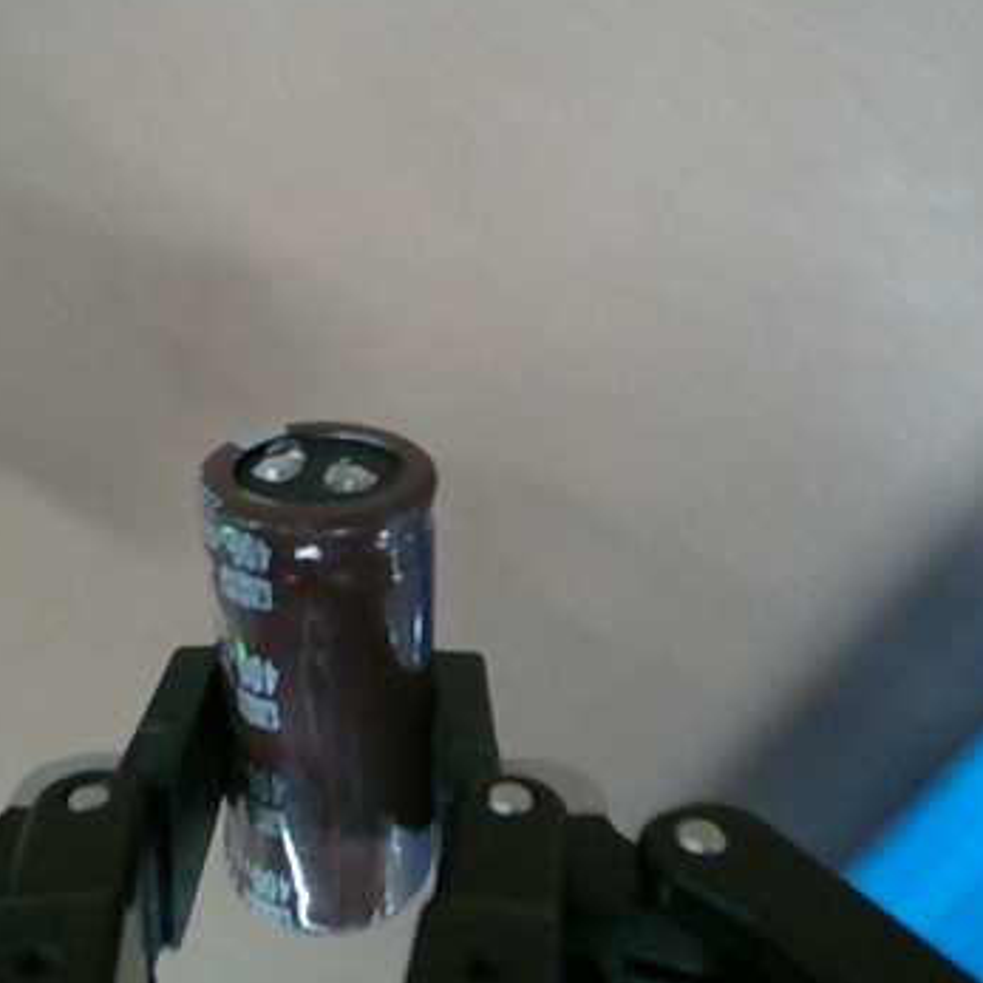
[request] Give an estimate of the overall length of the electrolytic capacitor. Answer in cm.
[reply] 6.5
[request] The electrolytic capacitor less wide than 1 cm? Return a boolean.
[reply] false
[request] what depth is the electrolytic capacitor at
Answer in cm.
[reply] 12.7
